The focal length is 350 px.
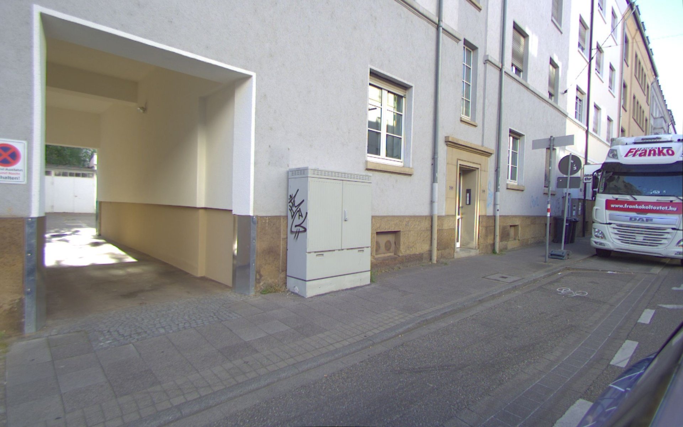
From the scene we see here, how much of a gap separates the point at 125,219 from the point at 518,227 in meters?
12.6

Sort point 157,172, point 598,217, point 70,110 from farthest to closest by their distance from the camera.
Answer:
point 70,110, point 598,217, point 157,172

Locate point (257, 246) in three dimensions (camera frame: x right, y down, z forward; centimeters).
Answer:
(-115, 51, 510)

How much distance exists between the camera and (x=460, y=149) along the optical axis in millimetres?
9173

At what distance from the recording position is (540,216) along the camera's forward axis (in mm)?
13477

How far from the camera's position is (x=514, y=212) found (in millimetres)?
11787

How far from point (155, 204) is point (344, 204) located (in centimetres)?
504

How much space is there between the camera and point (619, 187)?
12.8 m

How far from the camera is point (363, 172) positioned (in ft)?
19.3

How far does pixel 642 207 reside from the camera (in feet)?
32.9

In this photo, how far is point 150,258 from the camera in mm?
7830

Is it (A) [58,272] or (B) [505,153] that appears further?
(B) [505,153]

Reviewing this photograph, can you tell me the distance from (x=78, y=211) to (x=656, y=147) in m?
30.6

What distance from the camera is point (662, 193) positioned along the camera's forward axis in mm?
9785

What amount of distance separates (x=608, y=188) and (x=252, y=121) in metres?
11.8

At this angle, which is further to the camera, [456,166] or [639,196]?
[639,196]

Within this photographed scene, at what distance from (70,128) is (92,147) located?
3.04ft

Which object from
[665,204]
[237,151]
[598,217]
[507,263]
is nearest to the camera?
[237,151]

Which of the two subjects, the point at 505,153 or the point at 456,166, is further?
the point at 505,153

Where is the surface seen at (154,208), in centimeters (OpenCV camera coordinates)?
(-423, -2, 820)

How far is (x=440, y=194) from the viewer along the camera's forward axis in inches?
339

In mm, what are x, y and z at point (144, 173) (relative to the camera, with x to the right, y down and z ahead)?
(-4643, -844, 8527)

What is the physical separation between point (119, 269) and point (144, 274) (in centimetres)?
68
